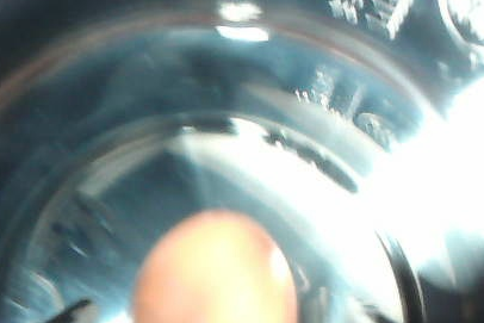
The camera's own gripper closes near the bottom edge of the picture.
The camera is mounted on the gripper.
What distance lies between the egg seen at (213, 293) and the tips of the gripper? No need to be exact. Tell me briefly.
The gap is 2 cm.
